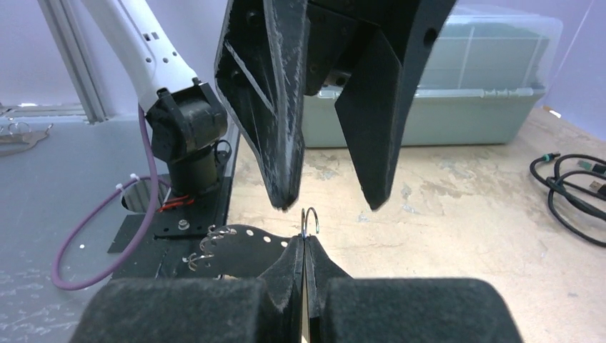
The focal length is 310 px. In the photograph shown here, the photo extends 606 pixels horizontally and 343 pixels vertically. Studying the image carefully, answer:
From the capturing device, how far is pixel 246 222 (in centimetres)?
40.6

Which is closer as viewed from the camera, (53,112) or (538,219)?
(538,219)

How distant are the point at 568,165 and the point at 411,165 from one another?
0.878ft

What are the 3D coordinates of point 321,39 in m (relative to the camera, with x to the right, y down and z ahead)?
(0.007, -0.068, 0.154)

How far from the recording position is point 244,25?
0.138 m

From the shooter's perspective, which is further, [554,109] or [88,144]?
[554,109]

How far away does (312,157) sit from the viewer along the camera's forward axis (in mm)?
541

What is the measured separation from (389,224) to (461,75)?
10.65 inches

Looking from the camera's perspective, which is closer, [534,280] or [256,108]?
[256,108]

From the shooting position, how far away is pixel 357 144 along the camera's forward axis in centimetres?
15.7

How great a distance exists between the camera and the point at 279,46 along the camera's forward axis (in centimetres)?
11.2

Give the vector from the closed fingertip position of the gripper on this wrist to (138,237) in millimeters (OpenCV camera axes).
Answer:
(-166, 35, 156)

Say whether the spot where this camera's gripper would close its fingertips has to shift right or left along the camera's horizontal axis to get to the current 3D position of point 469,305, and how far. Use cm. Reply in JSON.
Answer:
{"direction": "right", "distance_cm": 1.8}

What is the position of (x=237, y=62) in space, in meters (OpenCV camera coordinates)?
(-0.035, -0.055, 0.150)

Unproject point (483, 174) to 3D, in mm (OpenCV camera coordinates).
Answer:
(284, -3, 501)

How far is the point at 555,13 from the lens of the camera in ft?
2.143

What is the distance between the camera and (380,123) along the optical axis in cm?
14.1

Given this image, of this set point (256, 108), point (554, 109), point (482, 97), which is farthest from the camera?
point (554, 109)

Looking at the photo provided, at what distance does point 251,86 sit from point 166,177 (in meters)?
0.364

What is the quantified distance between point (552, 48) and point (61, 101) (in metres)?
1.037

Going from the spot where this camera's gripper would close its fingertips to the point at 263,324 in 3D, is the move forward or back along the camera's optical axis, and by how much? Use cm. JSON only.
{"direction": "back", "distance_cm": 10.7}

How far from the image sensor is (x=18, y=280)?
1.059ft

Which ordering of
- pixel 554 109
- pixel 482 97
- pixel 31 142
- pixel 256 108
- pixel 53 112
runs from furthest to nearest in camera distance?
pixel 554 109
pixel 53 112
pixel 31 142
pixel 482 97
pixel 256 108

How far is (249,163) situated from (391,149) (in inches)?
16.27

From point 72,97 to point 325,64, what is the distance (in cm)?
84.8

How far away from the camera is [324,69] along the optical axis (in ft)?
0.551

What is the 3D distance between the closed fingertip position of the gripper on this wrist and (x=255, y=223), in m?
0.270
